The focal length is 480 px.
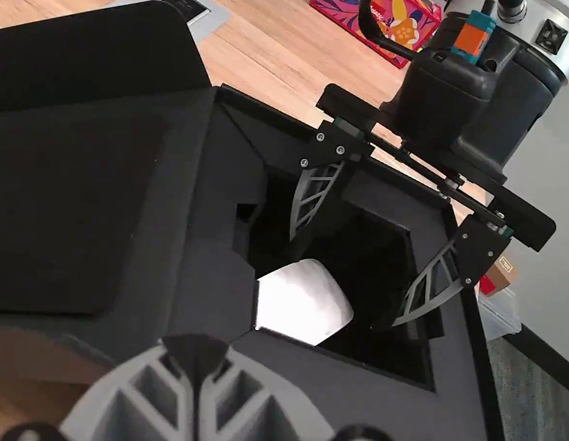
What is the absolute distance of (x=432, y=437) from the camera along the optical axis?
0.836 ft

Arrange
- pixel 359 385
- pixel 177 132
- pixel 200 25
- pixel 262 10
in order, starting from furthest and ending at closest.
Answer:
pixel 262 10
pixel 200 25
pixel 177 132
pixel 359 385

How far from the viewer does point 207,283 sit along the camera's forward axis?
228 mm

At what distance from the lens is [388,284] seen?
13.48 inches

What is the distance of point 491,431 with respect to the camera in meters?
0.281

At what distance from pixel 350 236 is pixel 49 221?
0.679 ft

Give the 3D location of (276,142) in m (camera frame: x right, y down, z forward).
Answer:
(-0.004, -0.054, 0.328)

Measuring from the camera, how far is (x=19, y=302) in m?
0.202

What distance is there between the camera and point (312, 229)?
0.313m

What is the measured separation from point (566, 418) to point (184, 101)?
2.213m

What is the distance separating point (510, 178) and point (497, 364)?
759 mm

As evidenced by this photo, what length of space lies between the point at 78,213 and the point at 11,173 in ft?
0.243

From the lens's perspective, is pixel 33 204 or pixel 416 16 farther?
pixel 416 16

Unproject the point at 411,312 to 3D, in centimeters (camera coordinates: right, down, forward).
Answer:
(7.4, 5.2, 28.1)

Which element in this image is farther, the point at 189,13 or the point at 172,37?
the point at 189,13

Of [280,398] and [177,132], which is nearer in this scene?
[280,398]

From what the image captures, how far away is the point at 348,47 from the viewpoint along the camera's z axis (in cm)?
90.0

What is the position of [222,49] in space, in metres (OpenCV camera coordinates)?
(-0.081, -0.243, 0.658)

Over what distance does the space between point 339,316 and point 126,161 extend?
17.7 cm

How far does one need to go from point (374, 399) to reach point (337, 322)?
8.8 cm

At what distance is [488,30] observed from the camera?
193mm

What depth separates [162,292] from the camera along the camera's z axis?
206mm

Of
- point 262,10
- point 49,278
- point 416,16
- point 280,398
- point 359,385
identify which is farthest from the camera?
point 416,16
